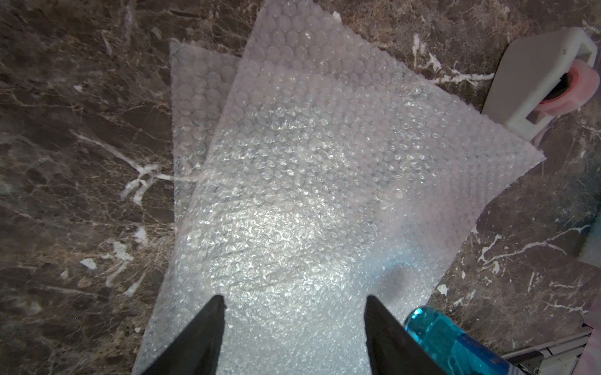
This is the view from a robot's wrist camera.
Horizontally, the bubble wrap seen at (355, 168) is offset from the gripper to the right.
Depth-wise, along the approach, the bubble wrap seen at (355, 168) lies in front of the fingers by 5.0 inches.
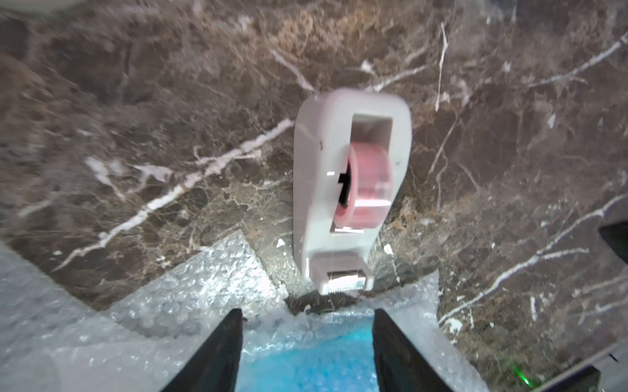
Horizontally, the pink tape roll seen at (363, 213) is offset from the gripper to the right.
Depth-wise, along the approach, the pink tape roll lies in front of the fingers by 1.5 inches.
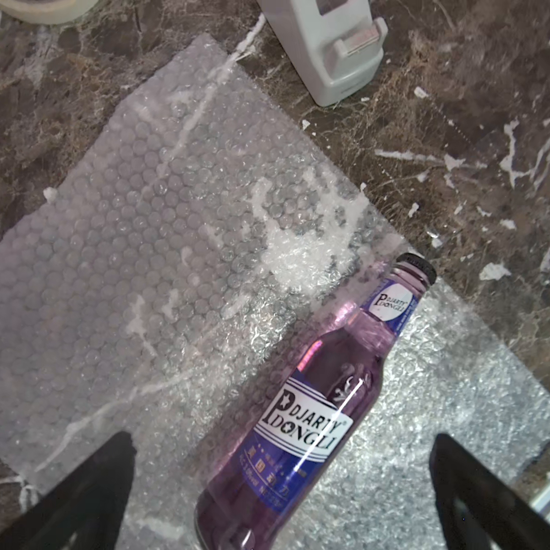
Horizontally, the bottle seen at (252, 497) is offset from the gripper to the left.
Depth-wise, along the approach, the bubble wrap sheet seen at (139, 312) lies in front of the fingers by 4.9 inches.
